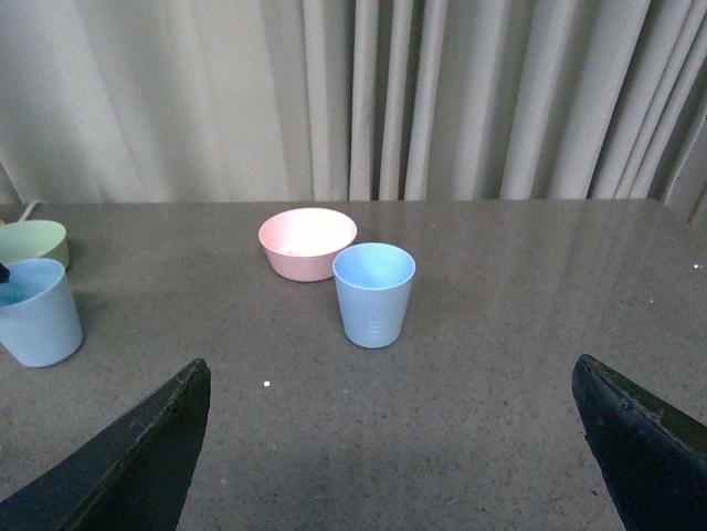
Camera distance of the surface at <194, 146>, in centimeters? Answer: approximately 69.3 cm
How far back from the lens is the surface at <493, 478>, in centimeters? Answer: approximately 31.9 cm
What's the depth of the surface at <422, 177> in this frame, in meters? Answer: approximately 0.714 m
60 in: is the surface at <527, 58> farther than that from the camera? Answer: no
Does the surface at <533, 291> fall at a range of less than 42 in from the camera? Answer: yes
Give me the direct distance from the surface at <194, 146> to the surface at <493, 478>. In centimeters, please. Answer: approximately 62.1 cm
